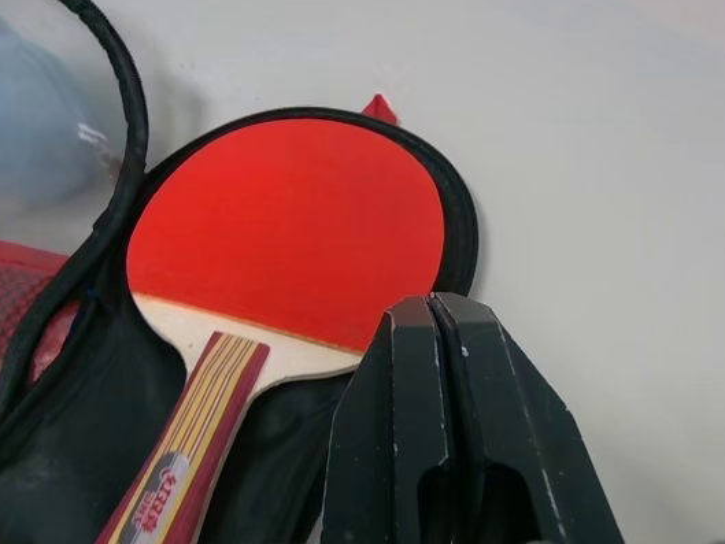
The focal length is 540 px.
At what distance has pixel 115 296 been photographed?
0.23 meters

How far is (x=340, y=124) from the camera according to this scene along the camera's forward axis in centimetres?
29.5

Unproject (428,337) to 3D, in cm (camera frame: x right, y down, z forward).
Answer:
(0.9, 0.9, 7.5)

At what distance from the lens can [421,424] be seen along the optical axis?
63 millimetres

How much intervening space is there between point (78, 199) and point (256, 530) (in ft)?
0.60

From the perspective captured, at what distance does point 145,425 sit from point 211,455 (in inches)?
1.23

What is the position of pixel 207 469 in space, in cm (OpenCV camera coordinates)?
(-5.4, 6.9, 18.9)

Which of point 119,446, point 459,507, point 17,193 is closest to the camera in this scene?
point 459,507

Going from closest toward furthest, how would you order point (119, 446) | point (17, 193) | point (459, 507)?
point (459, 507) < point (119, 446) < point (17, 193)

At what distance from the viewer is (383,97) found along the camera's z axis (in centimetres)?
32.4

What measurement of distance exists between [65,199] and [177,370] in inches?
4.65

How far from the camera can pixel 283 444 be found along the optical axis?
0.20 meters

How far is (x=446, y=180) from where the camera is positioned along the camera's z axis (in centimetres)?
28.3

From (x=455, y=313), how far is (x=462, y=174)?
0.23m

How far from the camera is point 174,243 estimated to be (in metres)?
0.25

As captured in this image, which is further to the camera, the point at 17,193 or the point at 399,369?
the point at 17,193

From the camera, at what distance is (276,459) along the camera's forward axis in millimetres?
199

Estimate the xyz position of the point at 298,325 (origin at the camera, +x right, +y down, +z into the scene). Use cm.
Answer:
(-2.7, 2.3, 22.9)

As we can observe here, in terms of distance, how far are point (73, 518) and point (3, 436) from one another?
0.04 metres

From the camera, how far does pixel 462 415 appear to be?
66 millimetres

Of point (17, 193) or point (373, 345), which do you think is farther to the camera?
point (17, 193)

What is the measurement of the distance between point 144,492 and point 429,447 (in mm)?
156
